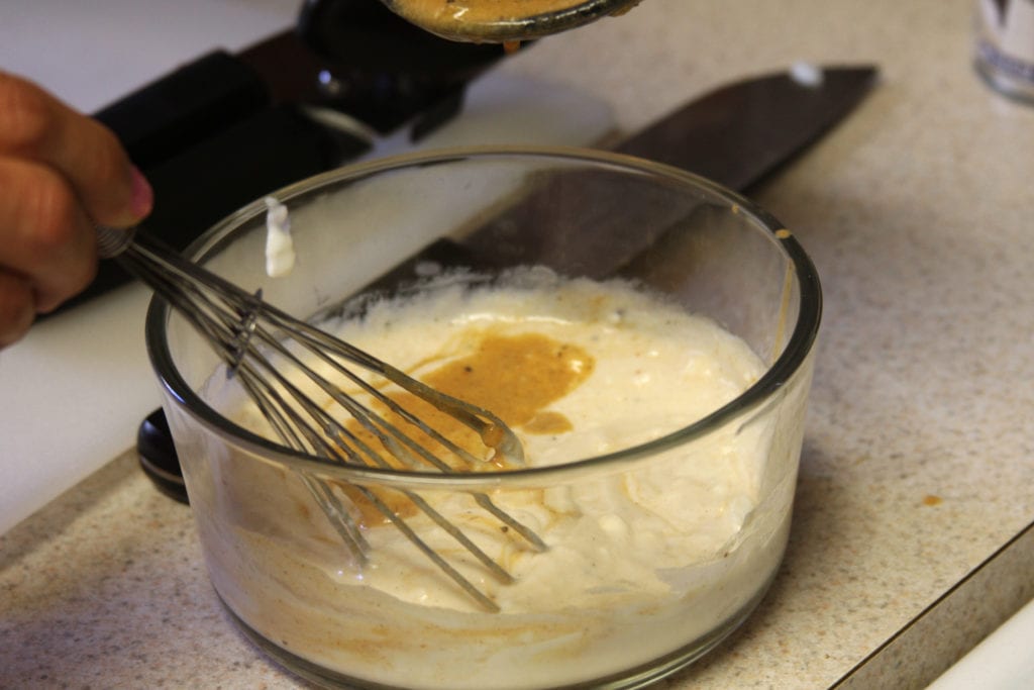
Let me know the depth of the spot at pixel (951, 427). In camera coordinates, the spot at pixel (951, 427) has a depth of 0.538 m.
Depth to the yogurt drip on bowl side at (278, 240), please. The image puts the yogurt drip on bowl side at (278, 240) at a depth of 0.513 m.
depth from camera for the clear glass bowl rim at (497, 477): The clear glass bowl rim at (497, 477) lies at roughly 0.410 m from the camera.
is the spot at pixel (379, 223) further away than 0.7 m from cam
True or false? False
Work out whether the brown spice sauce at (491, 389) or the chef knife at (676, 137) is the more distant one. Of the brown spice sauce at (491, 389) and the chef knife at (676, 137), the one with the larger depth is the chef knife.
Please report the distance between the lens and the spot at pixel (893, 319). Seen from the camera, the spot at pixel (893, 319) lies at a depth of 0.583 m.
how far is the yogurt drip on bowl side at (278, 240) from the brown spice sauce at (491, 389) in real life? The brown spice sauce at (491, 389) and the yogurt drip on bowl side at (278, 240) are 0.070 m apart.
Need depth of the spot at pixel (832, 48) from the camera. The spot at pixel (832, 48) appears at a camera distance of 0.755 m.
